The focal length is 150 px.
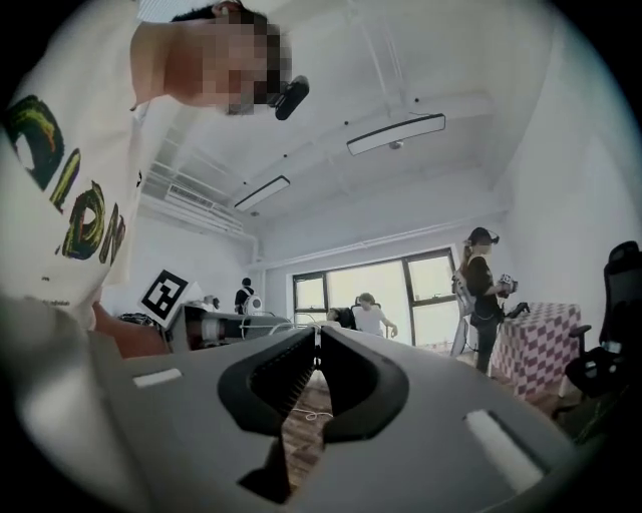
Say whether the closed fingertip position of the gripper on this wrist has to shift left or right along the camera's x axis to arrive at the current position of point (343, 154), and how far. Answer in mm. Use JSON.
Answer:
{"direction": "right", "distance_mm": 387}

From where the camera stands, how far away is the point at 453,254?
7.614 feet

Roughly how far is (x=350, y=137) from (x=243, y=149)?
5.716ft

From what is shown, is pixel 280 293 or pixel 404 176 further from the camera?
pixel 280 293

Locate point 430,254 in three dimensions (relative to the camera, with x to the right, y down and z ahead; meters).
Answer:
(2.202, 0.022, 2.675)

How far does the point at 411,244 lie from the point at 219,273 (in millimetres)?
4302

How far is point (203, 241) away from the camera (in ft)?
9.791

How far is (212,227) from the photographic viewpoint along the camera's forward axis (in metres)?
3.021

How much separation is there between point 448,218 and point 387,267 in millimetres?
1516

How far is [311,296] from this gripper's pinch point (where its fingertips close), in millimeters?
3636

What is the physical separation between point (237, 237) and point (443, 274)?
191.96 inches

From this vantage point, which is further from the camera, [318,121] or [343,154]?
[343,154]

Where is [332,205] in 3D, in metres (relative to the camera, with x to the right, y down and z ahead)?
(0.249, -1.092, 3.344)

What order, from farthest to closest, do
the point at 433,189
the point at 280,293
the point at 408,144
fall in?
the point at 280,293 > the point at 433,189 > the point at 408,144

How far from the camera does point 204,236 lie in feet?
9.894

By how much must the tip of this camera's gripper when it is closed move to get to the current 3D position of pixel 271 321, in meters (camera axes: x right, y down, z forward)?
(-0.054, 0.029, 0.065)

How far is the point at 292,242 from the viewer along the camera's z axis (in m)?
3.602

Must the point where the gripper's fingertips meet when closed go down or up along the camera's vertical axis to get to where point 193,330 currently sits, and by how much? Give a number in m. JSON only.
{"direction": "down", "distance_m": 0.033}

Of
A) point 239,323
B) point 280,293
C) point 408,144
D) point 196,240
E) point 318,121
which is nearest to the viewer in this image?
point 239,323

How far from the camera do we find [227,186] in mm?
2717

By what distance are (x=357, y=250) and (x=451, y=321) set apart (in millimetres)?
2362

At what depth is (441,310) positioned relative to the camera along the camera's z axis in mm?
2354

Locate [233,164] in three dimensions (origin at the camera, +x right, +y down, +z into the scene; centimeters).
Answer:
(-157.7, -159.5, 225.7)

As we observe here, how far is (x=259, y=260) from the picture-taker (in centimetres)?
392.4

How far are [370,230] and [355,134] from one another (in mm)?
1719

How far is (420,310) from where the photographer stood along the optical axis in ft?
8.307

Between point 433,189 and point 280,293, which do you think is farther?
point 280,293
